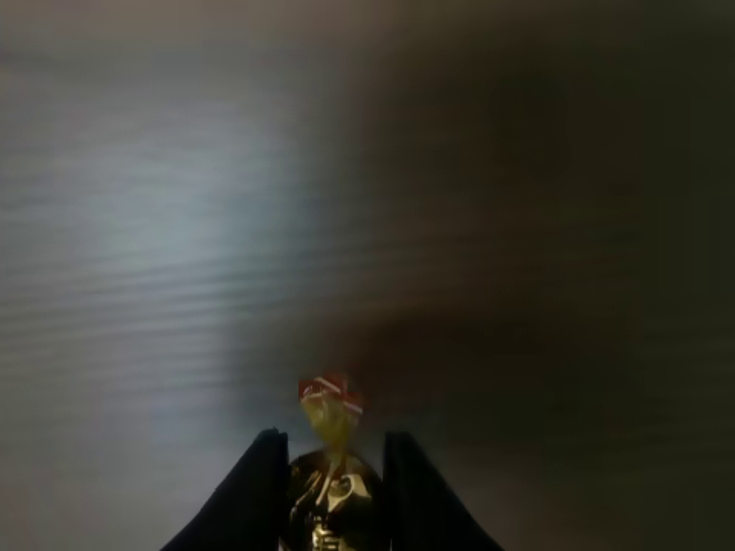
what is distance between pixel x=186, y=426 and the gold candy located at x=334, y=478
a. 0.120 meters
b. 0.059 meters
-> b
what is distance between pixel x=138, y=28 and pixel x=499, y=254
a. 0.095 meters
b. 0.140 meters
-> a
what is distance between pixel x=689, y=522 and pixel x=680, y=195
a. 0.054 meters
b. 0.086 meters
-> b
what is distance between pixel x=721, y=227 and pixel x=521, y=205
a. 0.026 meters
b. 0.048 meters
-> b
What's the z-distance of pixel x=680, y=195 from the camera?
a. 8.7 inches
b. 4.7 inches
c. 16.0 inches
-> b
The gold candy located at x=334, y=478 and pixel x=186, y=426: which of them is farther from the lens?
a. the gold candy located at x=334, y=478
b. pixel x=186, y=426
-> b
